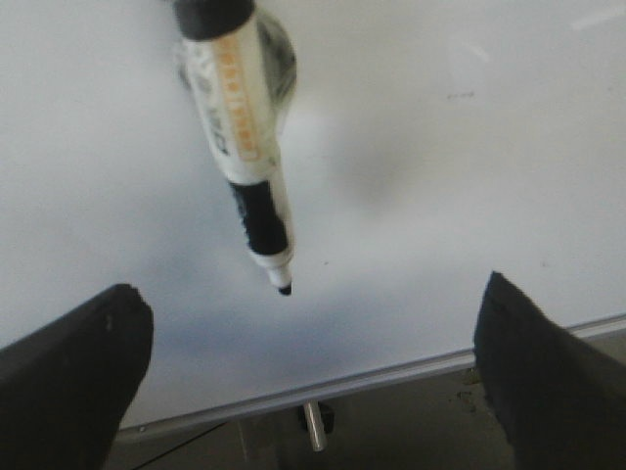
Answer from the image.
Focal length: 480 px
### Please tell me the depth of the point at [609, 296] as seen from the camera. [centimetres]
20.9 cm

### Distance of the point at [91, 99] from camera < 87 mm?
no

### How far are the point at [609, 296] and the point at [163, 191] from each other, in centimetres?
18.9 cm

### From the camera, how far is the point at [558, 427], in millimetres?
74 mm

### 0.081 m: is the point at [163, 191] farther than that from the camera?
yes

